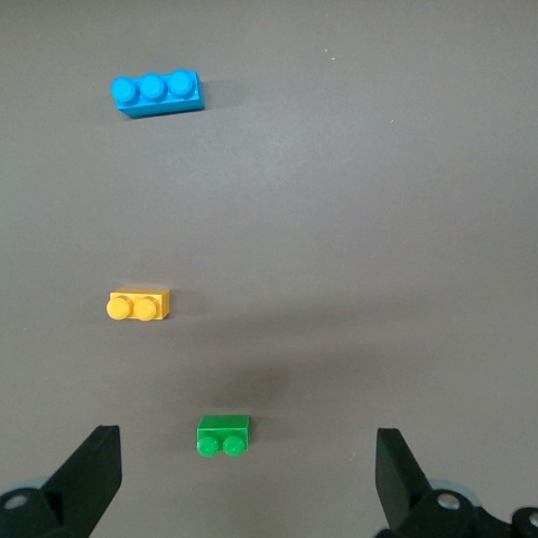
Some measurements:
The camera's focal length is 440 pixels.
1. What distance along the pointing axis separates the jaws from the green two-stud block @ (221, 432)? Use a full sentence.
Along the gripper's pointing direction, the green two-stud block @ (221, 432) lies ahead of the fingertips by 36cm.
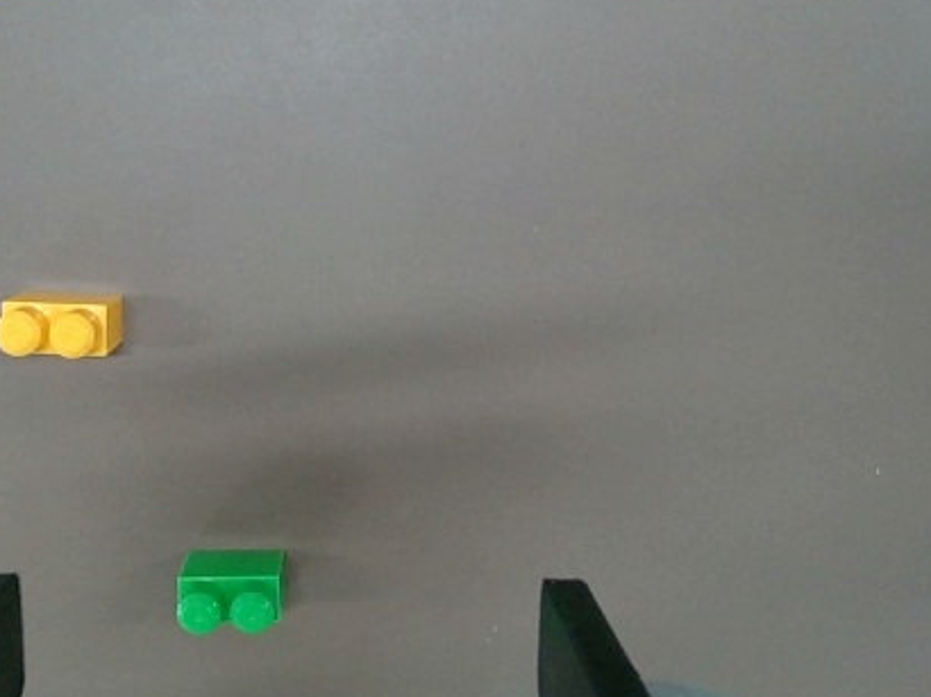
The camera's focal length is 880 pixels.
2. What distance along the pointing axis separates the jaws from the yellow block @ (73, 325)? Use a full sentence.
Along the gripper's pointing direction, the yellow block @ (73, 325) lies ahead of the fingertips by 34cm.
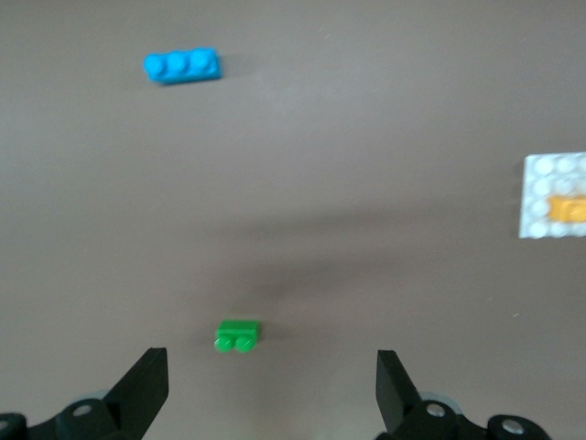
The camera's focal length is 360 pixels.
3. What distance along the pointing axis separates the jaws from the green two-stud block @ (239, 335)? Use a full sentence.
Along the gripper's pointing direction, the green two-stud block @ (239, 335) lies ahead of the fingertips by 39cm.
